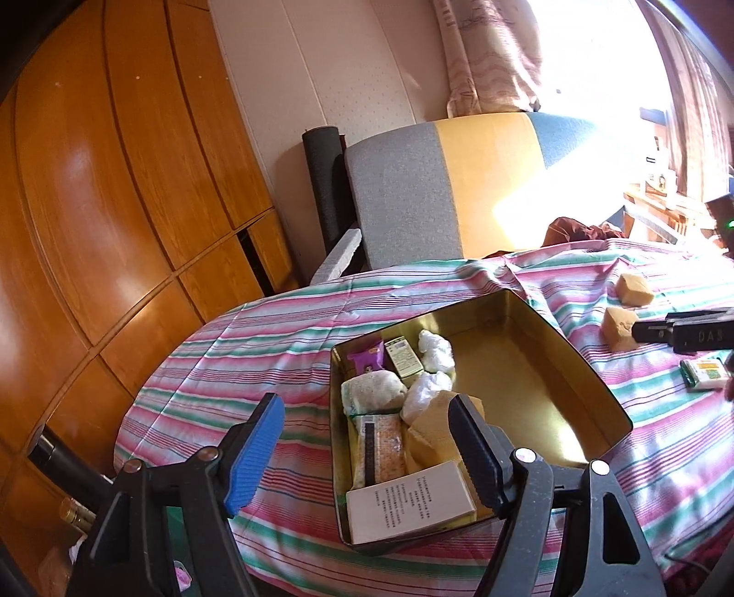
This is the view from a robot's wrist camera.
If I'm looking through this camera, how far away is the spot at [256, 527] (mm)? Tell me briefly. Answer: Its depth is about 237 mm.
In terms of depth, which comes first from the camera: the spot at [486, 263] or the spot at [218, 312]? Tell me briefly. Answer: It's the spot at [486, 263].
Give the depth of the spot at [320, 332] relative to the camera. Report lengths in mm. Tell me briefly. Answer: 526 mm, roughly.
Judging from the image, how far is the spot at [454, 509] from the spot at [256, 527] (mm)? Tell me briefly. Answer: About 221 mm.
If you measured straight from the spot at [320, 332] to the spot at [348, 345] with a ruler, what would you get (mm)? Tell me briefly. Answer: Around 143 mm.
